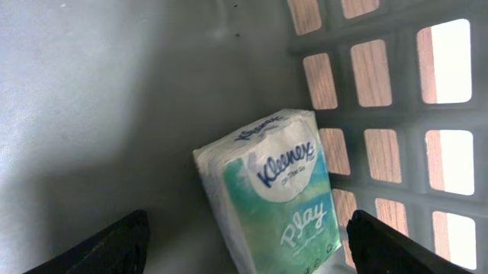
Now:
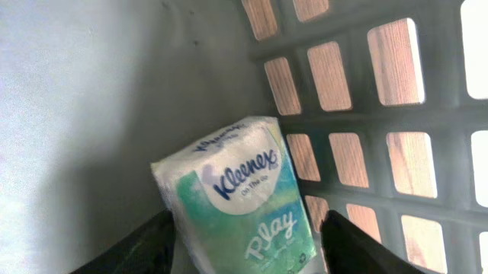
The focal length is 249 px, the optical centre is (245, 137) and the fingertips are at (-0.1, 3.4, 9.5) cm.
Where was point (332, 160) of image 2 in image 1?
[365, 155]
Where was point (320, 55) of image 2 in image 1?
[364, 52]
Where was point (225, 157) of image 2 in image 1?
[267, 147]
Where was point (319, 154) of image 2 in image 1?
[352, 148]
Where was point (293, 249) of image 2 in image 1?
[321, 239]
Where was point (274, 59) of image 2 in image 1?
[315, 55]
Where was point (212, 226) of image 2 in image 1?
[253, 211]
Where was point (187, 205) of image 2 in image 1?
[232, 190]
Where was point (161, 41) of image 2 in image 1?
[205, 33]
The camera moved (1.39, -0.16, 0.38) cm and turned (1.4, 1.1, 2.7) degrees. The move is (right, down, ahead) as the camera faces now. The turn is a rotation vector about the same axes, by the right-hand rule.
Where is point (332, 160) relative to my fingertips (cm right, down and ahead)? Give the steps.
Same point in image 1: (365, 155)
Lens distortion: small
Corrected for the turn = (365, 155) rotated by (-1.4, -1.1, -2.7) degrees = (360, 155)
Disparity in x = 360 − 332 = 28 px
Pixels from centre = 360 − 245 = 115 px
Depth = (focal length × move right − pixels from centre × move ahead) ÷ disparity = (249 × 1.39 − 115 × 0.38) ÷ 28 = (346.11 − 43.7) ÷ 28 = 302.41 ÷ 28 = 10.8 cm
Right of the camera = (x − centre x) × depth ÷ focal length = (332 − 245) × 10.8 ÷ 249 = 3.8 cm
Down from the camera = (y − centre y) × depth ÷ focal length = (160 − 137) × 10.8 ÷ 249 = 1.0 cm
From the fingertips = (right, down, depth) − fingertips = (3.8, 1.0, 10.8) − (-0.1, 3.4, 9.5) = (3.9, -2.4, 1.3) cm
If I closed now, would that point be between the fingertips? no
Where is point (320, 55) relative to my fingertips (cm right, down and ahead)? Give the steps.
Same point in image 1: (364, 52)
Lens distortion: small
Corrected for the turn = (364, 52) rotated by (-1.4, -1.1, -2.7) degrees = (353, 54)
Disparity in x = 353 − 320 = 33 px
Pixels from centre = 353 − 245 = 108 px
Depth = (focal length × move right − pixels from centre × move ahead) ÷ disparity = (249 × 1.39 − 108 × 0.38) ÷ 33 = (346.11 − 41.04) ÷ 33 = 305.07 ÷ 33 = 9.2 cm
Right of the camera = (x − centre x) × depth ÷ focal length = (320 − 245) × 9.2 ÷ 249 = 2.8 cm
Down from the camera = (y − centre y) × depth ÷ focal length = (55 − 137) × 9.2 ÷ 249 = -3.0 cm
From the fingertips = (right, down, depth) − fingertips = (2.8, -3.0, 9.2) − (-0.1, 3.4, 9.5) = (2.9, -6.4, -0.3) cm
If I closed now, would that point be between the fingertips? no
